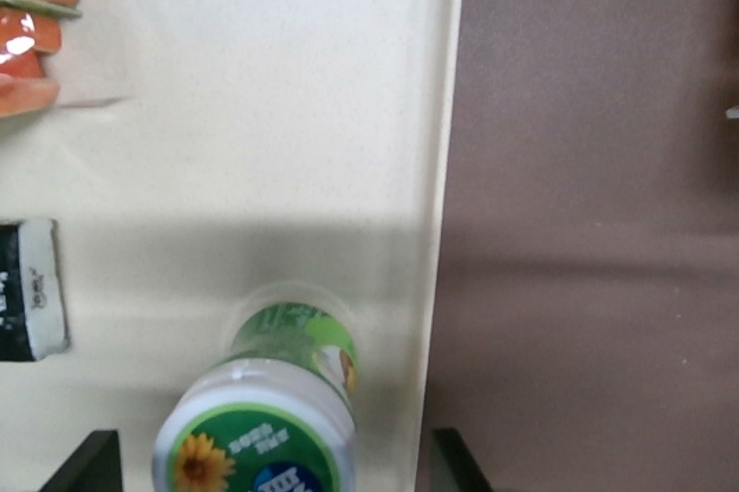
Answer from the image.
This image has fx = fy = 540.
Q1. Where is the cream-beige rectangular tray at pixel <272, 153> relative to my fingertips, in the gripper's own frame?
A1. 0.006 meters to the left, then 0.084 meters up, then 0.059 meters forward

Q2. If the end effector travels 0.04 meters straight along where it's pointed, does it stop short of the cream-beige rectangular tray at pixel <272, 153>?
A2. Yes

